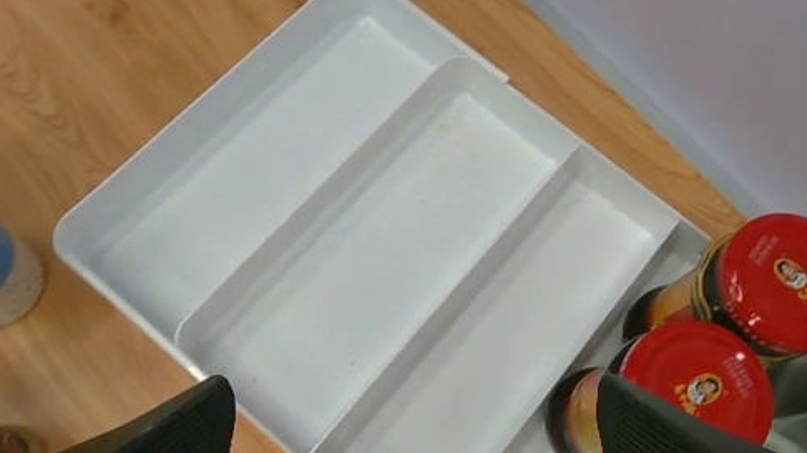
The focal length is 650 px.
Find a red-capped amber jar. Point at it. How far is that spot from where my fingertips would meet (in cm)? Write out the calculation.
Where the fingertips would meet: at (416, 395), depth ≈ 14.9 cm
Red-capped amber jar: at (781, 284), depth ≈ 28.3 cm
Forward = object depth - fingertip depth = 28.3 - 14.9 = 13.4 cm
Right of the fingertips ≈ 16.1 cm
Down from the fingertips ≈ -3.0 cm
Straight-line distance = sqrt(forward^2 + right^2 + down^2) = sqrt(13.4^2 + 16.1^2 + (-3.0)^2) = 21.2 cm
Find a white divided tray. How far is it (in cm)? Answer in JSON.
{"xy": [364, 234], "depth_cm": 41.9}
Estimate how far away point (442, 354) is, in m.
0.401
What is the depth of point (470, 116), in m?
0.449
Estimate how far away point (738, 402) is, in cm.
26.8
